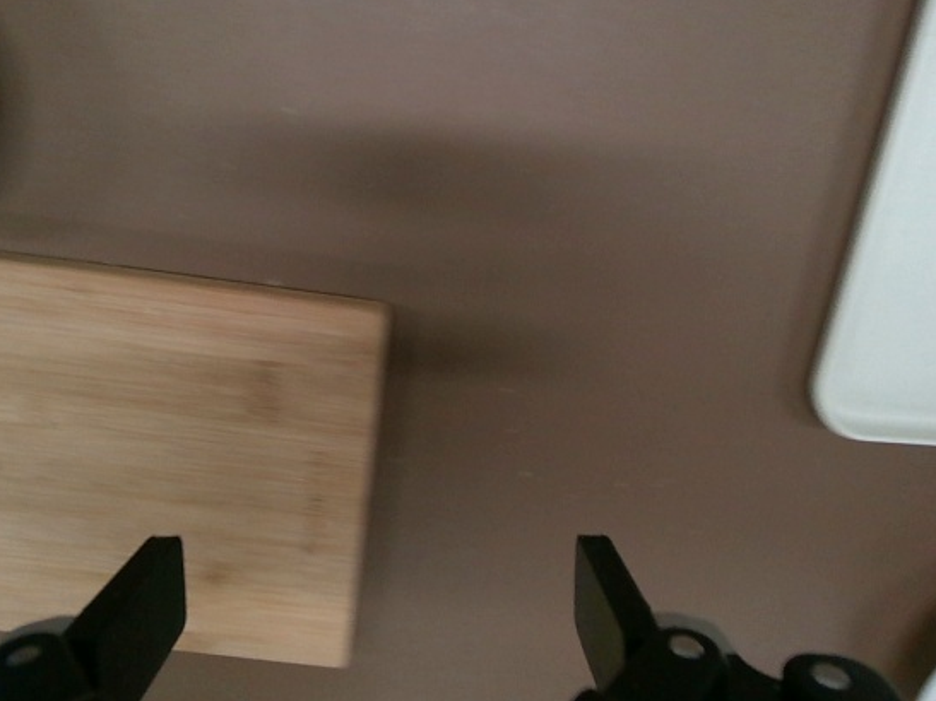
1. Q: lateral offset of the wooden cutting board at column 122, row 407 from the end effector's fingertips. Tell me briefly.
That's 0.149 metres left.
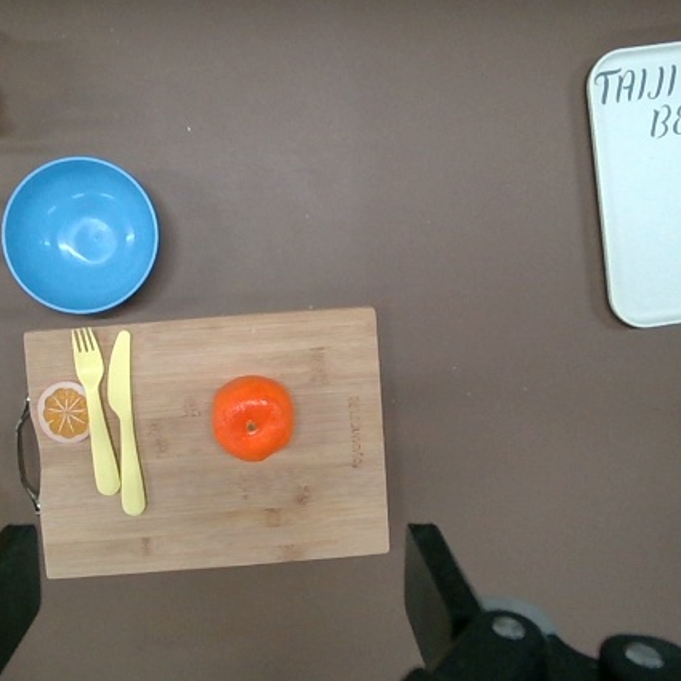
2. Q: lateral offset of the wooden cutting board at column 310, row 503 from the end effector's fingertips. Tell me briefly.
That's 0.054 metres right.
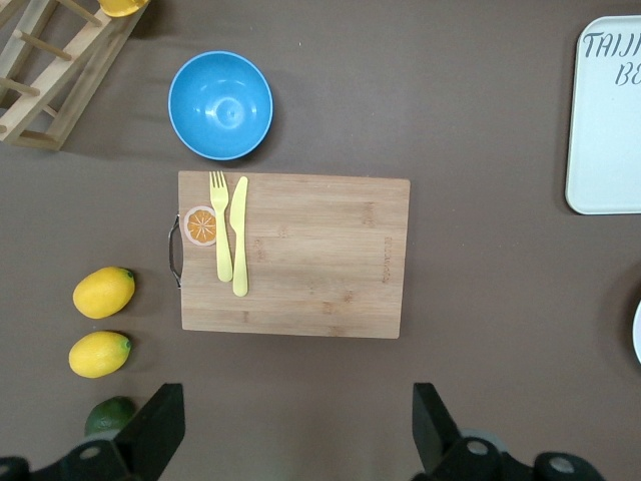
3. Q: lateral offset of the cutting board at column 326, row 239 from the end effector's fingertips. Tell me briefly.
That's 0.013 metres right.
